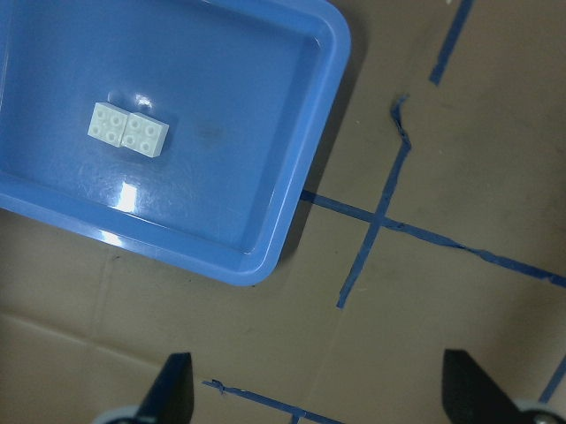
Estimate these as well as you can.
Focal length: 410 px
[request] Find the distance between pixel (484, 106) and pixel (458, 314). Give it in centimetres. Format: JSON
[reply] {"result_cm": 20.7}
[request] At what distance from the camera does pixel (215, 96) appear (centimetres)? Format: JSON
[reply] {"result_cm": 38.4}
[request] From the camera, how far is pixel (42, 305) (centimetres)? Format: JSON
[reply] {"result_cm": 45.4}
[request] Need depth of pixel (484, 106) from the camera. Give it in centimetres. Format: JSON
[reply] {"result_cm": 36.6}
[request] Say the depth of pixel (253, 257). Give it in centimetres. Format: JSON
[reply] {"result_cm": 40.7}
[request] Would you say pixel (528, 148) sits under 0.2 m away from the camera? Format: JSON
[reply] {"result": false}
